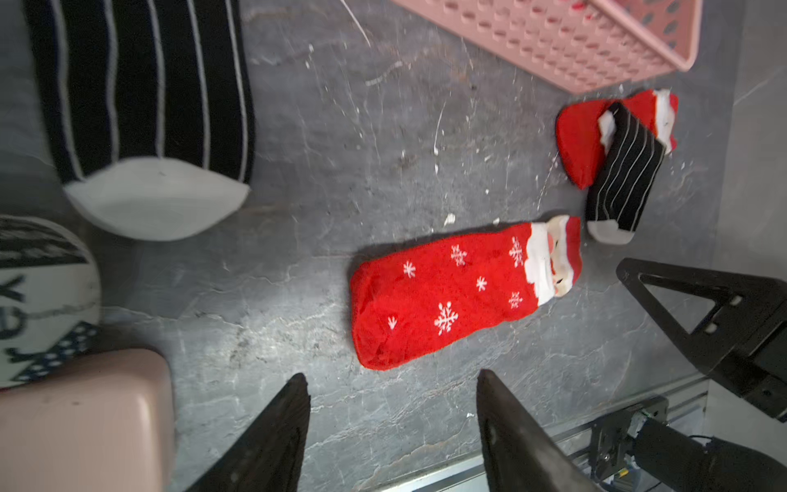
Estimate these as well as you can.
Input: If you number the objects in this photo along a horizontal line so that the red sock located at (x=460, y=284) gets a larger number than the striped sock located at (x=619, y=192), do you start counting from the right or left?
Output: right
Input: Explaining to a person looking back at the camera: is the red sock located at (x=460, y=284) on their right or left relative to the striped sock located at (x=619, y=192)?
Output: right
Input: If a radar at the camera scanned the scene, which of the striped sock located at (x=619, y=192) or the red sock located at (x=460, y=284) would give the shorter echo delay?
Output: the red sock
